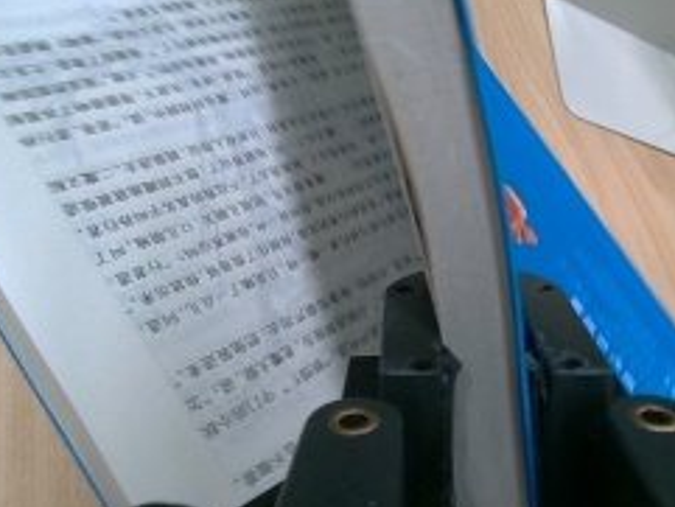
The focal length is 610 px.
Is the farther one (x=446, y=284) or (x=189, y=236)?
(x=189, y=236)

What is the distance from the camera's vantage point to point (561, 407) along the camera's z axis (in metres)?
0.073

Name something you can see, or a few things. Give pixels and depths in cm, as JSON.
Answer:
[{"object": "raised page block", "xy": [457, 264], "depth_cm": 8.1}]

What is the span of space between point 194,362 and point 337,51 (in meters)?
0.122

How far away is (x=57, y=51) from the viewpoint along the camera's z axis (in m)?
0.183

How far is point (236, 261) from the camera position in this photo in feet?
0.576

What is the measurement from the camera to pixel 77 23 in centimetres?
18.9

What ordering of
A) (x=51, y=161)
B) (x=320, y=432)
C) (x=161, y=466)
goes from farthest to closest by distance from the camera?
(x=51, y=161) → (x=161, y=466) → (x=320, y=432)

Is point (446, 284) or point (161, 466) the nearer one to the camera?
point (446, 284)

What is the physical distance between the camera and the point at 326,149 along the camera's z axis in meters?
0.202

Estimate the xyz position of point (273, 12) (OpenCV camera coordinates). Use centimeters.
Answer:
(-2.1, -8.2, 21.6)

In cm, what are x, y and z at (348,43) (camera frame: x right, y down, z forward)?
(0.5, -7.6, 22.3)

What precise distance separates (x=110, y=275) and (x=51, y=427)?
1.52 inches

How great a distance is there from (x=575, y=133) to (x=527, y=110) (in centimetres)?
2.7

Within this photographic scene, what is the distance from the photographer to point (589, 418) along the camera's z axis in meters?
0.073

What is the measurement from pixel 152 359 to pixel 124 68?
0.287ft

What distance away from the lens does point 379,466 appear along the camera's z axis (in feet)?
0.200

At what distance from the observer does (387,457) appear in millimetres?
62
